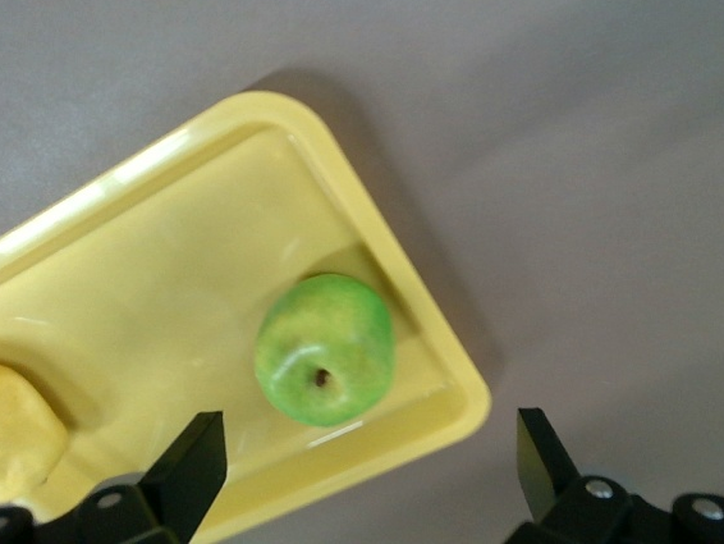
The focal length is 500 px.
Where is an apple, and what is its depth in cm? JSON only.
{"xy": [326, 346], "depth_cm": 25.9}
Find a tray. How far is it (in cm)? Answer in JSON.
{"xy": [136, 291], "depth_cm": 30.5}
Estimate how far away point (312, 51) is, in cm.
25.4
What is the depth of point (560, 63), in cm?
26.3
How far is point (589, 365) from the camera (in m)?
0.360
